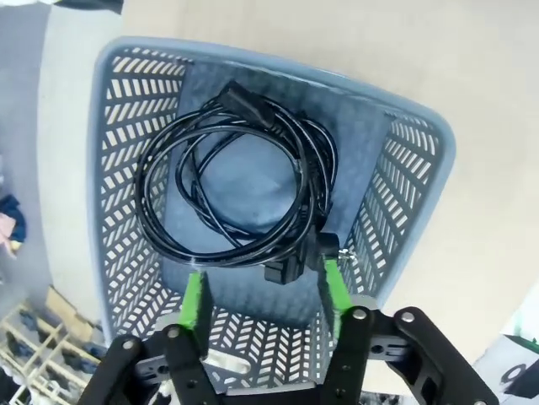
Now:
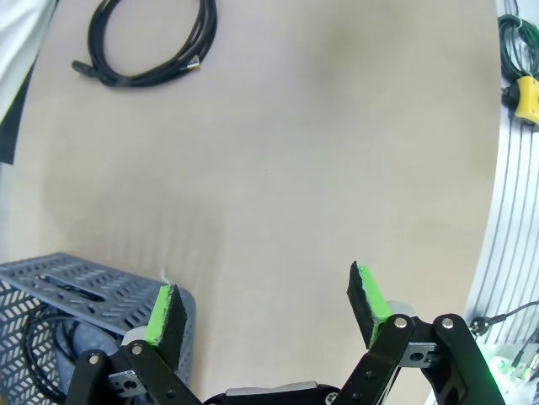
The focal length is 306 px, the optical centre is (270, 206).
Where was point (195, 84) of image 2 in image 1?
out of view
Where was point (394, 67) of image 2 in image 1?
out of view
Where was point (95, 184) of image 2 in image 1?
out of view
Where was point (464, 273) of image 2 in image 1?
out of view
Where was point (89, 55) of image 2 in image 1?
out of view
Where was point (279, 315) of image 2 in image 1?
[467, 150]
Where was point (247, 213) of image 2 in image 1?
[455, 38]
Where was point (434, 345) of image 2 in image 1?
on the gripper
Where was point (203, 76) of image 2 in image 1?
out of view
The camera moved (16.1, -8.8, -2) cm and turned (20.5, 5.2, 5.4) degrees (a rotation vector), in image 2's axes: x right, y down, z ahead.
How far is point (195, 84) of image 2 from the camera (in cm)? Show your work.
Same point in image 1: out of view, so can't triangulate
Depth by eye ≈ 28.9 cm
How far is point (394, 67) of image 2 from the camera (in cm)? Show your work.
Same point in image 1: out of view, so can't triangulate
Depth by eye ≈ 27.8 cm
